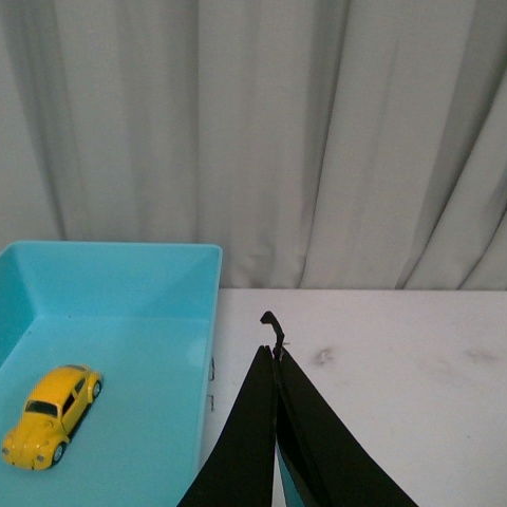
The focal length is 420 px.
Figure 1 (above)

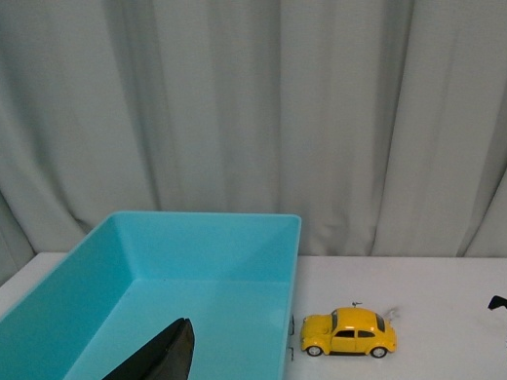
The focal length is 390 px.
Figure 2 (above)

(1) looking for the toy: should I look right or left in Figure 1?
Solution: left
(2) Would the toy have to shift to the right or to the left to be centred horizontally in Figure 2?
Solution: left
